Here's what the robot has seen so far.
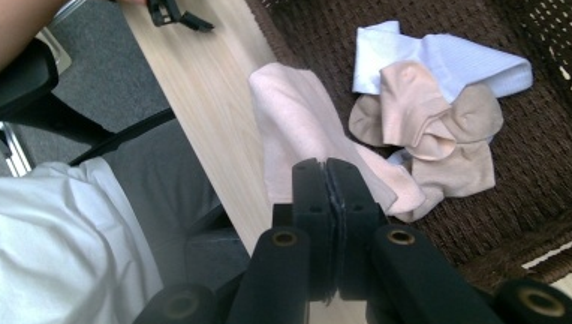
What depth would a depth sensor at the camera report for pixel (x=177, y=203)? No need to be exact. 53 centimeters.
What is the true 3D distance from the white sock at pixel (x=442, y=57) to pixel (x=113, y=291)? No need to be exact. 52 centimeters.
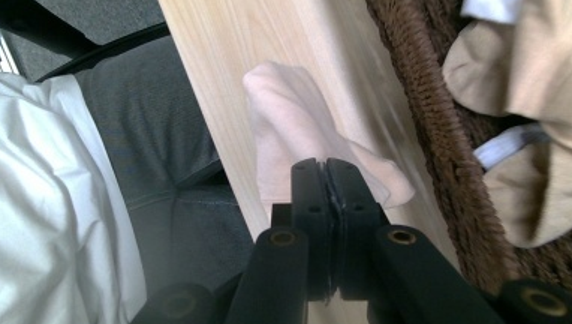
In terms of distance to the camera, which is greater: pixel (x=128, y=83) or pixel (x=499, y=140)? Pixel (x=128, y=83).
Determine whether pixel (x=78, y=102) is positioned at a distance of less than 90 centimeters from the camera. Yes.
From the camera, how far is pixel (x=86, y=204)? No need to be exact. 36 centimeters.
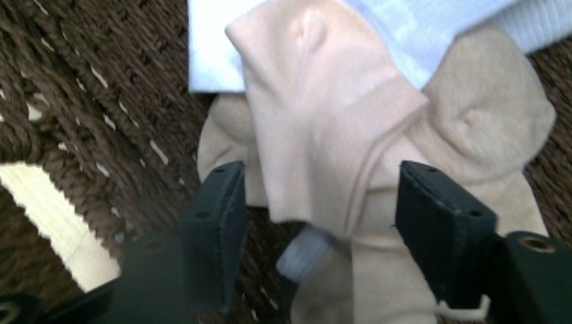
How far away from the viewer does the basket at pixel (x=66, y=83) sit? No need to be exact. 14 centimeters.
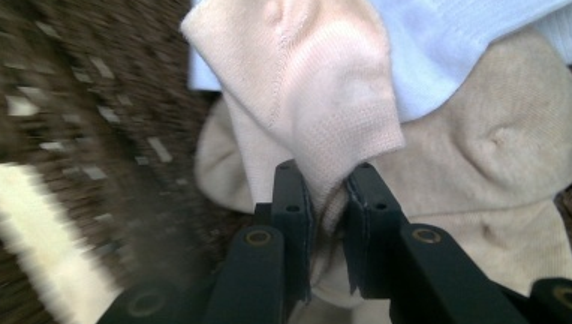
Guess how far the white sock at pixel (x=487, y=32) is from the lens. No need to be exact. 12 centimeters.
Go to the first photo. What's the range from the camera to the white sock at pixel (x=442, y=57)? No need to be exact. 35 centimeters.
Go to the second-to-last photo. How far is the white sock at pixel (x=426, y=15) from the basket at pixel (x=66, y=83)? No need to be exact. 16 centimeters.
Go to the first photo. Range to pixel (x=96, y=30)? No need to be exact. 130 centimeters.
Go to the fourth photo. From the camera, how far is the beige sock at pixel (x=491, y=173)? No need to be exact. 12 centimeters.
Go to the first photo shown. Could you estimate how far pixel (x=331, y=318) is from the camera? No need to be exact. 38 centimeters.
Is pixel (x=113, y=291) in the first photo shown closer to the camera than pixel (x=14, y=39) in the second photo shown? Yes.
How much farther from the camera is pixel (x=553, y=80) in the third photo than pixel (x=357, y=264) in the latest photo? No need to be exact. 7 centimeters.
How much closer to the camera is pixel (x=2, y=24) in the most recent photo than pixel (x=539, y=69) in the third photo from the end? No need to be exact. 6 centimeters.
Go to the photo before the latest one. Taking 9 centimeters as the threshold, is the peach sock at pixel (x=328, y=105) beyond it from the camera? Yes.
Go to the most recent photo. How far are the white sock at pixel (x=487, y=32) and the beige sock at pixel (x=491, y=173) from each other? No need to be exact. 5 centimeters.
